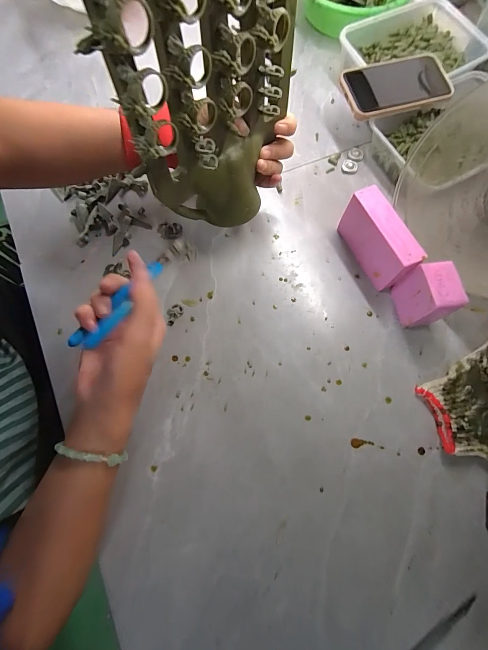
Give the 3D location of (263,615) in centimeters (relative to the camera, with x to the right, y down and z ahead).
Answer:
(1.8, 27.0, 28.0)

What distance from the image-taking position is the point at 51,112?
0.313m

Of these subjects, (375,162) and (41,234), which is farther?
(375,162)

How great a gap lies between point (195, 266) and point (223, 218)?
0.248ft

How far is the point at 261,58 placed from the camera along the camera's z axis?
264 millimetres

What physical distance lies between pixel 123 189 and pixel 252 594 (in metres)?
0.502

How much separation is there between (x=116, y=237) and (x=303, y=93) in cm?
39.0

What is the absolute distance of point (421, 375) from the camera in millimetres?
359

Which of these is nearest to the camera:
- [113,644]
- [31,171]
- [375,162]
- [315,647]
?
[315,647]

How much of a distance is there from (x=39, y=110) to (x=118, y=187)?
124 millimetres

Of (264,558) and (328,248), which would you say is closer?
(264,558)

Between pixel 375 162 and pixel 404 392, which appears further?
pixel 375 162

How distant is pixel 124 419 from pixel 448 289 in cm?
34.3

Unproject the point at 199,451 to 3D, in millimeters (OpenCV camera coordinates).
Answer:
(-48, 136, 323)

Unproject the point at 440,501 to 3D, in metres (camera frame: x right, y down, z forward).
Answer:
(0.207, 0.187, 0.318)

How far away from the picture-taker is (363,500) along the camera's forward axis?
1.026 ft

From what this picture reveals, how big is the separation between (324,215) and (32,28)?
0.605 m

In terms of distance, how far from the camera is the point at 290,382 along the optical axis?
0.351m

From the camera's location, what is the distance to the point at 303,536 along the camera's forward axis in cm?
30.1

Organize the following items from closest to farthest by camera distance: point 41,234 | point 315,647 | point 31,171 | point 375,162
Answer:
point 315,647 → point 31,171 → point 41,234 → point 375,162

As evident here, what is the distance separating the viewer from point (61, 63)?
501mm

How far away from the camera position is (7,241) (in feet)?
2.896

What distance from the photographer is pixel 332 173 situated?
45.0 cm
